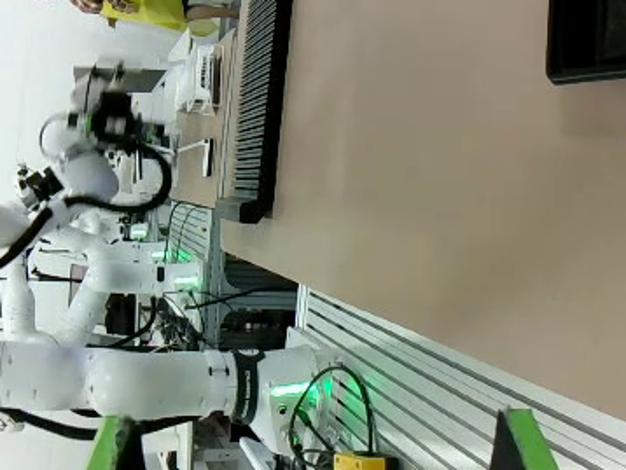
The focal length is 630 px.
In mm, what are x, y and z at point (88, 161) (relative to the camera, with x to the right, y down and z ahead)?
(-406, -134, 1087)

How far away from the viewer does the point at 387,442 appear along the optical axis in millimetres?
843

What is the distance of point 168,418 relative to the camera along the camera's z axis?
3.326ft

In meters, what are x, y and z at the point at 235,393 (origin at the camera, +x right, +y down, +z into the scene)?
(-0.130, 0.266, 1.027)

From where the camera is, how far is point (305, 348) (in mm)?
1097

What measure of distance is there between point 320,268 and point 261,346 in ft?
5.729

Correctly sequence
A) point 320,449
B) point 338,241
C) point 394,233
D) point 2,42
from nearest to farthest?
1. point 394,233
2. point 338,241
3. point 320,449
4. point 2,42

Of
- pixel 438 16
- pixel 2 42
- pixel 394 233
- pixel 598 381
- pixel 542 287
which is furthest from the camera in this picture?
pixel 2 42

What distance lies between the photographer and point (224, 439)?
7.716 feet

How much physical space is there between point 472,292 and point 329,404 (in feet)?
2.030

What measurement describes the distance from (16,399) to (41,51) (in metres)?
4.747

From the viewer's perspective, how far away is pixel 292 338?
3.885 ft

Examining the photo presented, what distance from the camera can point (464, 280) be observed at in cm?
46.5

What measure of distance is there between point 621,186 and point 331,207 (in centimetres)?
42.9

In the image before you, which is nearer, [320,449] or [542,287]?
[542,287]

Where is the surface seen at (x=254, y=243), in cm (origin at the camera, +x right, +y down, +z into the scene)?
(-9.4, 1.4, 100.6)

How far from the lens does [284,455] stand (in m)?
1.058

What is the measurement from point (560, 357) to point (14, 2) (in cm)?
551.1

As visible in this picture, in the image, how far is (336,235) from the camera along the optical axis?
27.66 inches

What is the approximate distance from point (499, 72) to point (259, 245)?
600 millimetres

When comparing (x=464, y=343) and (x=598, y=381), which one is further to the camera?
(x=464, y=343)

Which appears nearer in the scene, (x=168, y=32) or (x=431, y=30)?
(x=431, y=30)

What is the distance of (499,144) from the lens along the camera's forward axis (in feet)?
1.420
